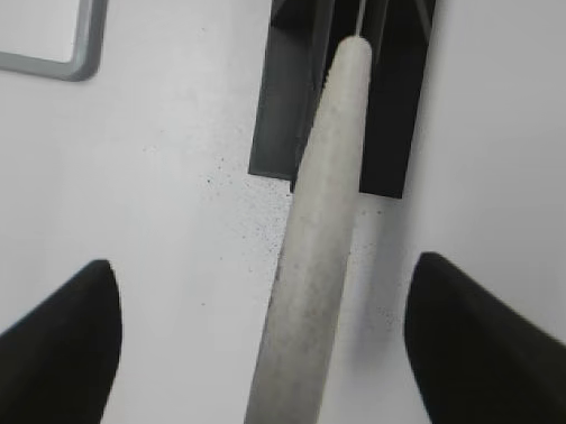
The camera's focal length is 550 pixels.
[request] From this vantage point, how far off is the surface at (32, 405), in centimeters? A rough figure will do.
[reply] Somewhere near 8 cm.
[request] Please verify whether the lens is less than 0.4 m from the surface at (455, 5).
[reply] yep
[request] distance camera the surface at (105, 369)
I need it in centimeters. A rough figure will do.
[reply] The surface at (105, 369) sits about 11 cm away.
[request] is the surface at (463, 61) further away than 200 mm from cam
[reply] yep
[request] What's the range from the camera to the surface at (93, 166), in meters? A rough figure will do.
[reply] About 0.29 m from the camera.
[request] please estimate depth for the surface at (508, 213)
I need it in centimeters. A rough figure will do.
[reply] Depth: 27 cm.
